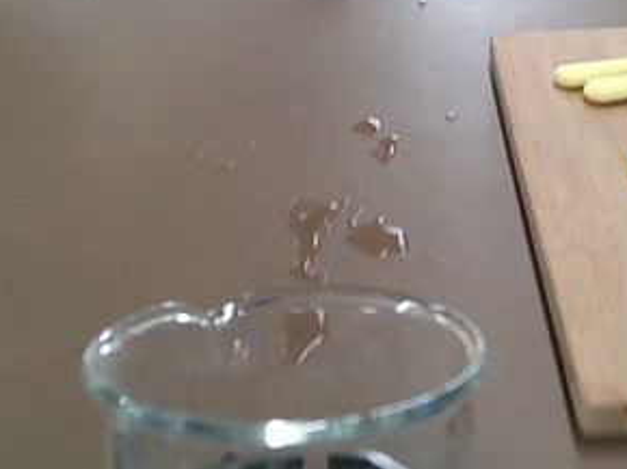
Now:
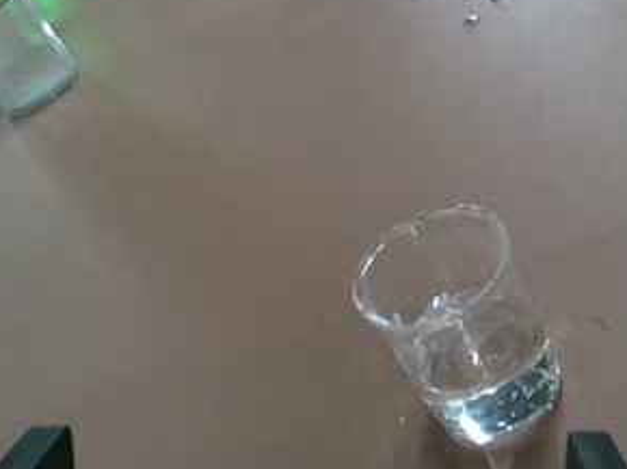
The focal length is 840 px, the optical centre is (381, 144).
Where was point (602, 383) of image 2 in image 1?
out of view
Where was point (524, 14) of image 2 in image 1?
out of view
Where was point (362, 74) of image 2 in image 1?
out of view
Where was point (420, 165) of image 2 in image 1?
out of view
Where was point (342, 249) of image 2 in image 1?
out of view
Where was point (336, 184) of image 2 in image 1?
out of view
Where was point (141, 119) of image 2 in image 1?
out of view
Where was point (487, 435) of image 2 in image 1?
out of view
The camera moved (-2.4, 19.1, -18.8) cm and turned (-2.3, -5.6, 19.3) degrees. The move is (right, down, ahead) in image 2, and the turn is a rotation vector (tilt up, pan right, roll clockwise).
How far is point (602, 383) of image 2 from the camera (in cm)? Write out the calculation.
Same point in image 1: out of view, so can't triangulate
Estimated depth ≈ 25.7 cm
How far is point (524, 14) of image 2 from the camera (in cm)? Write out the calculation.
Same point in image 1: out of view, so can't triangulate
Estimated depth ≈ 46.2 cm
